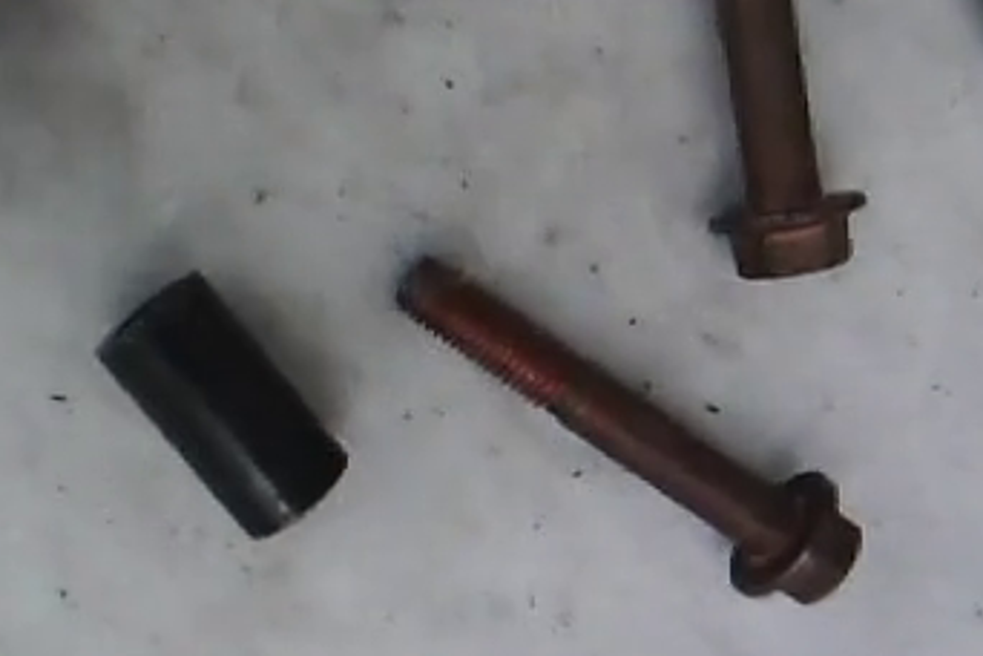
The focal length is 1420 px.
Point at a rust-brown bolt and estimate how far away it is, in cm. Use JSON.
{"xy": [633, 430], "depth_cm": 19.6}
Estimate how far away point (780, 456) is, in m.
0.209
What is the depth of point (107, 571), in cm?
20.1
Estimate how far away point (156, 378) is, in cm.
18.2
